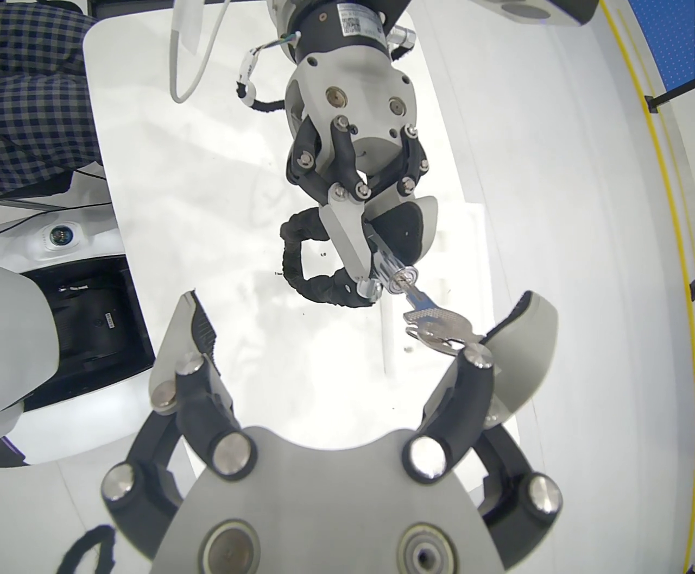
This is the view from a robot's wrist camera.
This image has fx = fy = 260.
range the lock located at column 392, row 275 to point column 530, row 166 (cm) = 169.6
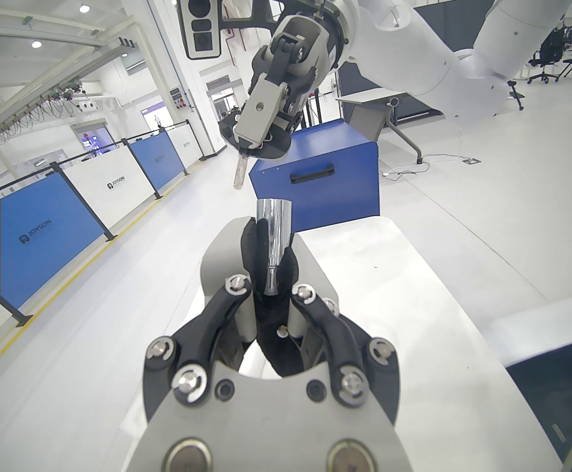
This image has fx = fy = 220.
range point column 79, row 350 to the chrome cylinder lock located at column 272, row 220 (cm) = 204.8
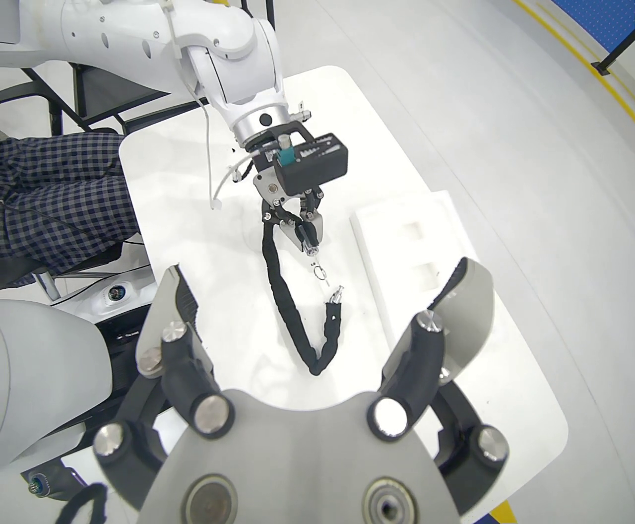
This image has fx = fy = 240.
range the black box located at column 318, row 158 to the metal pin located at column 337, row 294 (cm) = 29.7
